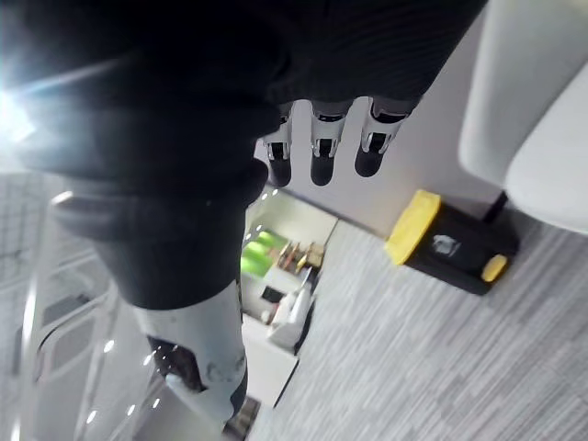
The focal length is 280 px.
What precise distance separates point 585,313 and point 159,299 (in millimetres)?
1126

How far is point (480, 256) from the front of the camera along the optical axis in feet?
3.776

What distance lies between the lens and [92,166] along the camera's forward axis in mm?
43

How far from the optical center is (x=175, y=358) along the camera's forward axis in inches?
3.58

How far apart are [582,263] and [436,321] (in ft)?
2.387

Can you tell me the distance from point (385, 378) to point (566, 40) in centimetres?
169.4

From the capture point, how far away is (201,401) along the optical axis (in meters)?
0.106

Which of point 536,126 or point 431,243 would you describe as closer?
point 536,126

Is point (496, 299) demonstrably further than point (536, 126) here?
Yes

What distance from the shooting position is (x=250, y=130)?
48 mm

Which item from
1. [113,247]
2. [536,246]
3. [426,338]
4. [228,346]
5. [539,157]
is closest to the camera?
[113,247]

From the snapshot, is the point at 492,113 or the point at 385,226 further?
the point at 385,226

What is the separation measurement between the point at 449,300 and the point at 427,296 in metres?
0.247

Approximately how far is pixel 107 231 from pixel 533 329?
122.3 cm

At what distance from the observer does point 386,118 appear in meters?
0.099

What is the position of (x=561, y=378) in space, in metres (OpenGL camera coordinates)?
(0.753, -0.397, -0.738)

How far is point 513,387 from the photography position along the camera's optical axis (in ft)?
2.838

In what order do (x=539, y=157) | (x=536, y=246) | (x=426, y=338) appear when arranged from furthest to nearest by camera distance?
1. (x=426, y=338)
2. (x=536, y=246)
3. (x=539, y=157)

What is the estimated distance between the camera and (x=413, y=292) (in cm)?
184.0

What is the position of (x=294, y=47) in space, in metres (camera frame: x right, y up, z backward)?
(0.001, 0.030, -0.045)

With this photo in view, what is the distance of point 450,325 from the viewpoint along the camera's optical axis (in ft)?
4.320

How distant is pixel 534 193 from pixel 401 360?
1288mm

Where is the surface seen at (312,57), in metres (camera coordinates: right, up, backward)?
(0.005, 0.031, -0.048)
